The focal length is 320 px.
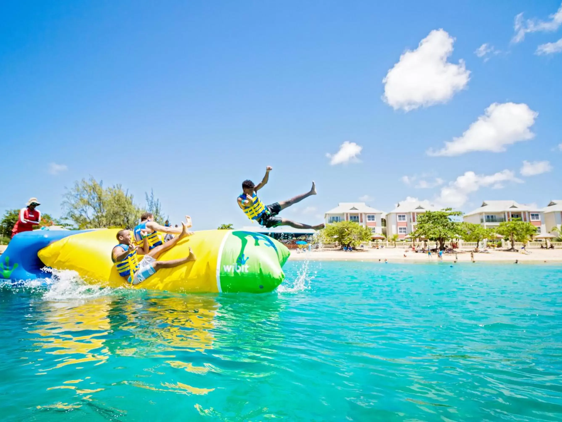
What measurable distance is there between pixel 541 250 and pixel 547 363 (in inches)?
1688

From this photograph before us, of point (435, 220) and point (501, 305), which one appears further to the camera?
point (435, 220)

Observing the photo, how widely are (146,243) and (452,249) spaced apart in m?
38.8

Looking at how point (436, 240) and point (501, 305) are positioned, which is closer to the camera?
point (501, 305)

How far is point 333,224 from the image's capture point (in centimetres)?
4577

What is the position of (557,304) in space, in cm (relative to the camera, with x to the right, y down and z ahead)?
(618, 209, 718)

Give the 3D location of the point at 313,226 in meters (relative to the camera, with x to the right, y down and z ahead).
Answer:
(0.78, 0.38, 7.74)

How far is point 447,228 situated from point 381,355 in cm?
3734

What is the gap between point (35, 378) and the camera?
297 centimetres

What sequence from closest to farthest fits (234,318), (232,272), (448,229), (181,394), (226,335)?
(181,394) → (226,335) → (234,318) → (232,272) → (448,229)

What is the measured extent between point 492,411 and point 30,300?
8138mm

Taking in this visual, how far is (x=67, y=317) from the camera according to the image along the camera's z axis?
5.27 meters

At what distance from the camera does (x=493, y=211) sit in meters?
61.5

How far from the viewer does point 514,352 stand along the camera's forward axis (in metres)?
3.86

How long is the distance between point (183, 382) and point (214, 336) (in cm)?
140

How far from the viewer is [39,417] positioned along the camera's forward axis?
229 cm

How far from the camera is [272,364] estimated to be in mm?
3355

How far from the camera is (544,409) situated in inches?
98.5

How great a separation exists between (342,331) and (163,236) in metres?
5.22

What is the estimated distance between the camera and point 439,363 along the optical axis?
3418 mm

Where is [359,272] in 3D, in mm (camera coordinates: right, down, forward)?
(4020, 3184, 16569)

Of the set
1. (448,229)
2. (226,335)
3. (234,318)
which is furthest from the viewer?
(448,229)

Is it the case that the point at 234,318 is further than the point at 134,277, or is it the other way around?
the point at 134,277
